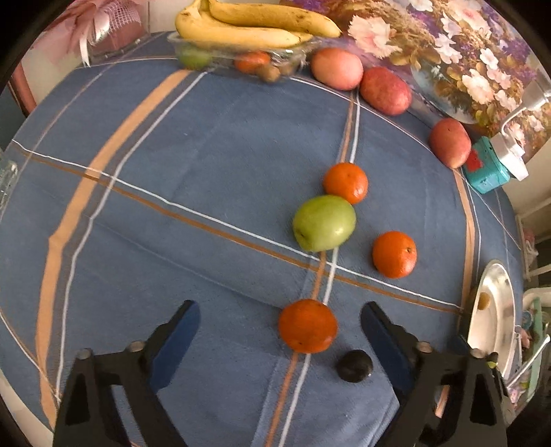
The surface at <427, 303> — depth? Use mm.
167 millimetres

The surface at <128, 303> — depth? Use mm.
118 millimetres

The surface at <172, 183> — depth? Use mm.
149 millimetres

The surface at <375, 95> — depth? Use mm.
215 millimetres

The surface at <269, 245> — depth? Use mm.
151 millimetres

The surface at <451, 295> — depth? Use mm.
177 millimetres

